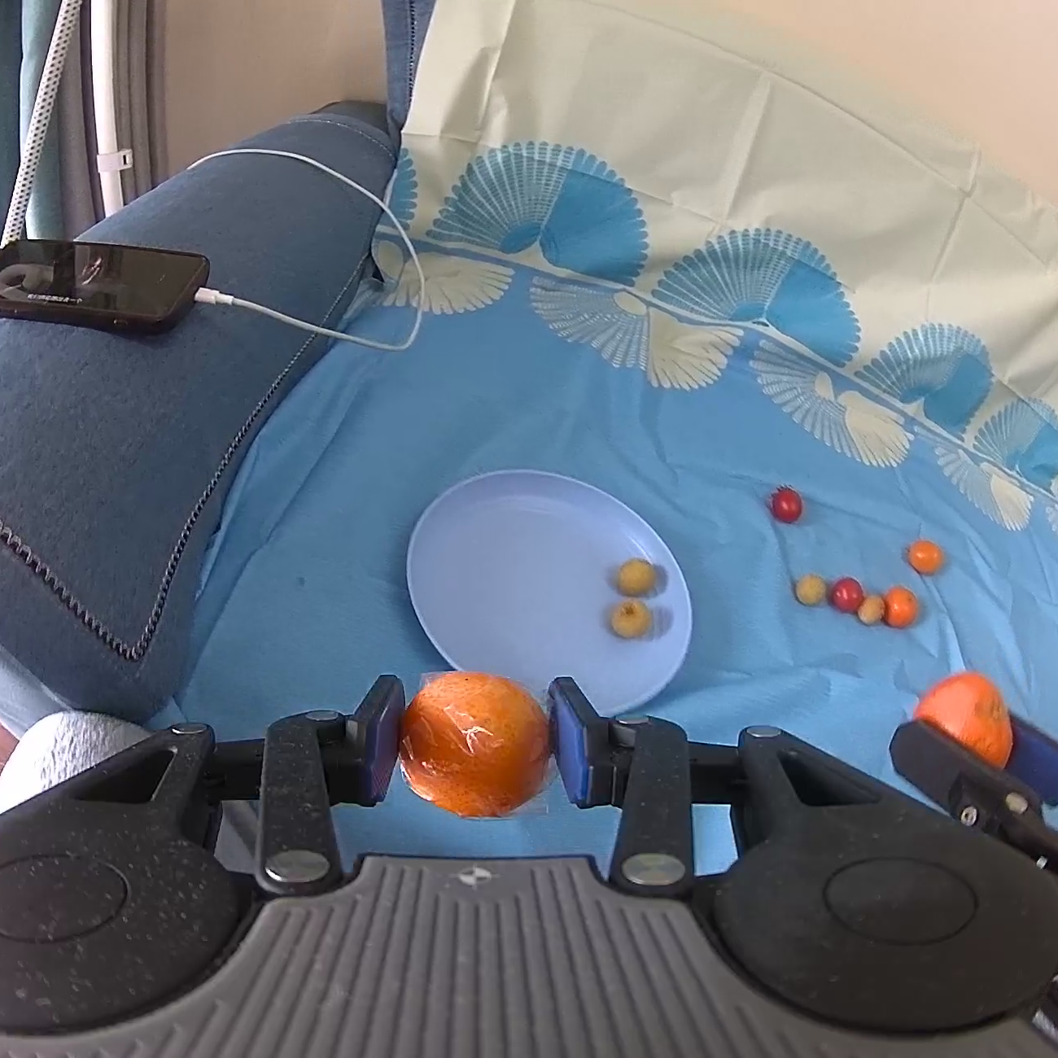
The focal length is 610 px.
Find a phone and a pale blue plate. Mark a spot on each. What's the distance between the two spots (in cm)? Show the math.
Phone: pixel (82, 285), depth ≈ 27.1 cm
Pale blue plate: pixel (496, 561), depth ≈ 41.4 cm
Gap in the image plane ≈ 28.9 cm
Depth gap = 41.4 - 27.1 = 14.3 cm
Total distance = √(gap in the image plane² + depth gap²) = √(28.9² + 14.3²) = 32.2 cm
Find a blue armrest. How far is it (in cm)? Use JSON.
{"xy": [89, 455], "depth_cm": 24.8}
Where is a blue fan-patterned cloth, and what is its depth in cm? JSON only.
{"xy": [578, 424], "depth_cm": 52.9}
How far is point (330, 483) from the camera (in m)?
0.44
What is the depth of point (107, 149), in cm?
54.5
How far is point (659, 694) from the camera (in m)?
0.37
